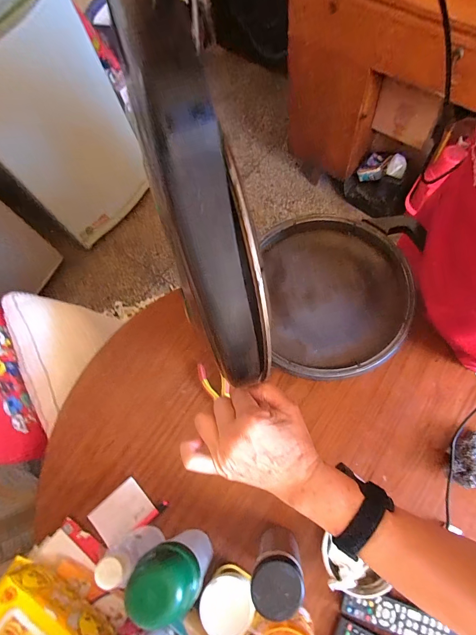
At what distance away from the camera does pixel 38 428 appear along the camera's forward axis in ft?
2.18

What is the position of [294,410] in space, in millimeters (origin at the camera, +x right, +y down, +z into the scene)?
(61, 100, 294)

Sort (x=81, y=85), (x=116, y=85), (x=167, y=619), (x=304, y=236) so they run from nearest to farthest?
(x=167, y=619) → (x=304, y=236) → (x=81, y=85) → (x=116, y=85)

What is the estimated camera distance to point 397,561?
213 mm

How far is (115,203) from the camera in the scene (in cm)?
169.8

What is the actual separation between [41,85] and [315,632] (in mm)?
1771

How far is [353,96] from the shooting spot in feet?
4.26

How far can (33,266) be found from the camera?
1.51 m

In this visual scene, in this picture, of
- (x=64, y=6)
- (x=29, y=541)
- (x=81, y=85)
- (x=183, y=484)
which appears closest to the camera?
(x=183, y=484)

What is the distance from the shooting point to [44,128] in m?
1.39

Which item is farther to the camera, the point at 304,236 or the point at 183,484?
the point at 304,236

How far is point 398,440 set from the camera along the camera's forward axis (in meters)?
0.50

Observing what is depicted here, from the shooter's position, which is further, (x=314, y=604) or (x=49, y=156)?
(x=49, y=156)

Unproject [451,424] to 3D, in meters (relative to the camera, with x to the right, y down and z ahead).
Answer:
(0.400, 0.203, 0.490)

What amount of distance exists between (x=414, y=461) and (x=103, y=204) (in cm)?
170.4

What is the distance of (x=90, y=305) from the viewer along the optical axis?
1595 millimetres

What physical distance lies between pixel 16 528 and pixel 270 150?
6.552ft

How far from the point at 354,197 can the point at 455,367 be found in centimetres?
126.0

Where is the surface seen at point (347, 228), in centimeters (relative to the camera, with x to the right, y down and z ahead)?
(23.4, -17.1, 64.1)

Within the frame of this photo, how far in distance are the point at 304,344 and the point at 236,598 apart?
0.43m

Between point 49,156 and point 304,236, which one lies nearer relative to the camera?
point 304,236

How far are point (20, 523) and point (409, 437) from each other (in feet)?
3.48

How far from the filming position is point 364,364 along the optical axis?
505 mm
